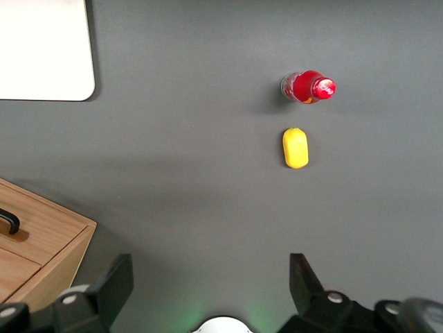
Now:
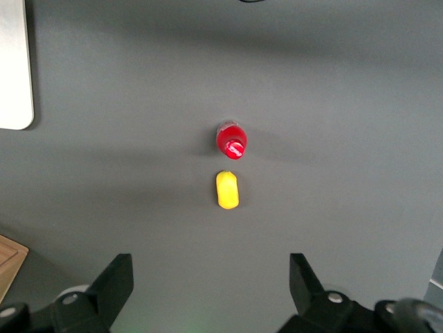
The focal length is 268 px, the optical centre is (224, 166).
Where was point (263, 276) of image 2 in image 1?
[332, 239]
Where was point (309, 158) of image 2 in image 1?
[381, 107]
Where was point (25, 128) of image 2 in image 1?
[87, 98]
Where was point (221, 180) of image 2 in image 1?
[289, 137]
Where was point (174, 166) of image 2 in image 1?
[238, 126]
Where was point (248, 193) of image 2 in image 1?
[315, 150]
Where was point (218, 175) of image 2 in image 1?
[285, 132]
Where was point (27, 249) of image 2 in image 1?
[95, 223]
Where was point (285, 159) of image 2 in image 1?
[355, 110]
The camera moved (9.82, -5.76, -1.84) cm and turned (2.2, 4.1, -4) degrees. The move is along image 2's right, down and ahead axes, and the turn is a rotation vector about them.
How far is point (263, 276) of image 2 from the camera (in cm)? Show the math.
Same point in image 1: (332, 239)
Lens distortion: small
With the camera's turn undone = (332, 239) rotated by (-2.2, -4.1, 4) degrees = (306, 255)
Parallax in x = 306 - 263 = 43 px
Pixels from centre = 306 - 224 = 82 px
Depth = (focal length * move right - pixels from centre * move ahead) / parallax = (268 * 9.82 - 82 * (-1.84)) / 43 = (2631.76 - (-150.88)) / 43 = 2782.64 / 43 = 64.7 cm
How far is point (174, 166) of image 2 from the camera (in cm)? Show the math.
Same point in image 1: (238, 126)
Lens distortion: small
With the camera's turn undone = (238, 126) rotated by (-2.2, -4.1, 4) degrees = (221, 137)
Parallax in x = 221 - 174 = 47 px
Pixels from centre = 221 - 224 = -3 px
Depth = (focal length * move right - pixels from centre * move ahead) / parallax = (268 * 9.82 - (-3) * (-1.84)) / 47 = (2631.76 - 5.52) / 47 = 2626.24 / 47 = 55.9 cm
